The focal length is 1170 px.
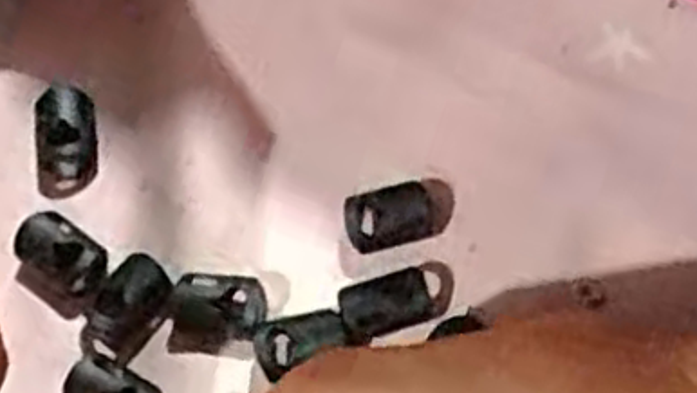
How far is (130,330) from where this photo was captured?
10.41 inches

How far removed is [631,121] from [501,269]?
0.163 feet

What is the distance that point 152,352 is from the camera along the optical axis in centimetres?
26.4

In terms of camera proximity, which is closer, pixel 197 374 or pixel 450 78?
pixel 197 374

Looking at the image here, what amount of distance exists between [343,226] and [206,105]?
0.155ft

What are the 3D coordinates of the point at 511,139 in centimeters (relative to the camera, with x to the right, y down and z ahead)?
(3.9, -1.4, 28.0)

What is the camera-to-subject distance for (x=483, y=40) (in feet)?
0.969

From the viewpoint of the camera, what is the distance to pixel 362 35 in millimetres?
295

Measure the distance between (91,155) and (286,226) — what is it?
2.02 inches

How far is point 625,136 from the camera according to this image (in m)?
0.275

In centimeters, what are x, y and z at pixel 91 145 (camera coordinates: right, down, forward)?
(-6.2, -1.2, 28.4)

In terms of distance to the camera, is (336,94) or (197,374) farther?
(336,94)

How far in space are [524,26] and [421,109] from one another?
0.117 feet

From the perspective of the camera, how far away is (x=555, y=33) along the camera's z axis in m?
0.294

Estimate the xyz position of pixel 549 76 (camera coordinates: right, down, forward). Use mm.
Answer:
(50, -30, 288)

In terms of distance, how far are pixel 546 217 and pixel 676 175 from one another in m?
0.032

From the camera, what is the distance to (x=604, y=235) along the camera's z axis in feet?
0.863

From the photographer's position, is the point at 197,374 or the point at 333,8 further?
the point at 333,8

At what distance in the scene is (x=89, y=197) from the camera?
28.4 cm

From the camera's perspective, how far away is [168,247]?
274 mm
